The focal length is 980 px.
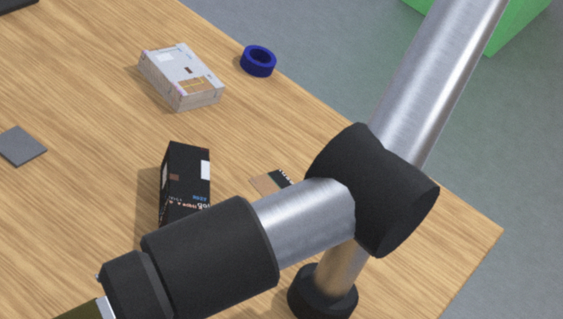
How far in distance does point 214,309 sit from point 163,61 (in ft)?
2.403

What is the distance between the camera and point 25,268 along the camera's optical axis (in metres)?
0.948

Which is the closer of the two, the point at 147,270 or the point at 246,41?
the point at 147,270

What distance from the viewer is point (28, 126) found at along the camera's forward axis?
3.595 ft

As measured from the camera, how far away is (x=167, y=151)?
1097mm

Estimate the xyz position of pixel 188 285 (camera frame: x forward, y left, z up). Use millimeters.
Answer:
(515, 49, -66)

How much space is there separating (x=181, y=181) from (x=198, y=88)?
18.9 cm

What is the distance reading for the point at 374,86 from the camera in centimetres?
268.7

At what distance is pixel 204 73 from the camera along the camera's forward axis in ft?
4.053

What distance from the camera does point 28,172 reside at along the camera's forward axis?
104.3cm

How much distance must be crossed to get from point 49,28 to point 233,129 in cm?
26.8

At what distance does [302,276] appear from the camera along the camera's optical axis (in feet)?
3.353

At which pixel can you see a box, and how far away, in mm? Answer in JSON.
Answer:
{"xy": [180, 76], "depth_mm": 1213}

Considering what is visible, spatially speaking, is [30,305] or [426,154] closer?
[426,154]

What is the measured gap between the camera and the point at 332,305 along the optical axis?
1006mm

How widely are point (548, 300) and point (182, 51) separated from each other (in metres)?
1.343

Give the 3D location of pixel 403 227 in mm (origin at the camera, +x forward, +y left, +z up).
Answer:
(554, -69, -38)

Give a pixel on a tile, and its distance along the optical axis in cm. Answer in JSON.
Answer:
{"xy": [17, 146], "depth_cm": 106.0}

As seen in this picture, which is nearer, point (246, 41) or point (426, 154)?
point (426, 154)
